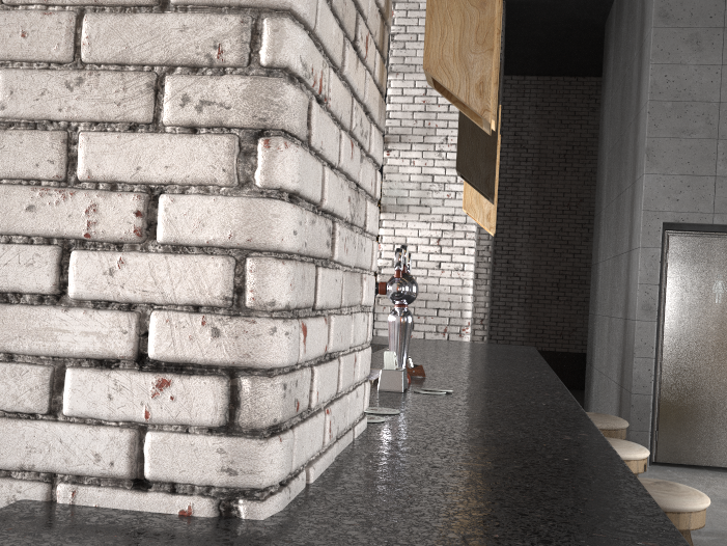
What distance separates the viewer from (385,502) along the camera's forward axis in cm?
116

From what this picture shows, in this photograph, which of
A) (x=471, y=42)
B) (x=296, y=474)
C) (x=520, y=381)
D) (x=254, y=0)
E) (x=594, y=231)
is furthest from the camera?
(x=594, y=231)

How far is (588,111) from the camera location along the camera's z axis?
14.7 m

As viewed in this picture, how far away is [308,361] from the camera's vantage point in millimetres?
1239

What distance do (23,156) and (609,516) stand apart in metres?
0.84

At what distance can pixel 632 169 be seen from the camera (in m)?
8.61

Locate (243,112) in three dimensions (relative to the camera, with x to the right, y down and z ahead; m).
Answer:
(-0.14, -0.18, 1.05)

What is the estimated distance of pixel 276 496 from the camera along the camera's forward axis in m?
1.08

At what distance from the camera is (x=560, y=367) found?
1464cm

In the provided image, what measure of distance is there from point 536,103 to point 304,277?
46.8ft

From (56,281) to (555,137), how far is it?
14.3 meters

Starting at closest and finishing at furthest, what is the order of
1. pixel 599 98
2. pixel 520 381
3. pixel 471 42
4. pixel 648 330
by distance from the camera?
pixel 471 42, pixel 520 381, pixel 648 330, pixel 599 98

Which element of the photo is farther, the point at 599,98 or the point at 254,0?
the point at 599,98

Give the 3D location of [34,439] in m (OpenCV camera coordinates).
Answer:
(-0.39, 0.20, 1.07)

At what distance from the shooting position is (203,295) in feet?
3.43

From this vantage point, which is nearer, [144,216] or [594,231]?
[144,216]

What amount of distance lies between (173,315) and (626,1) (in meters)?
9.68

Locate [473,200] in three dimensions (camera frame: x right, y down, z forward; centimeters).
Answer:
(43, -28, 360)

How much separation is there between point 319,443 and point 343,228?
12.9 inches

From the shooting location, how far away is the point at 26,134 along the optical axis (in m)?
1.09

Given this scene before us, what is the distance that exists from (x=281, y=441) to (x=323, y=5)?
1.81 ft

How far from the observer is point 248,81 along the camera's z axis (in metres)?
1.05

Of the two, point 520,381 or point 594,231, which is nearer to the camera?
point 520,381
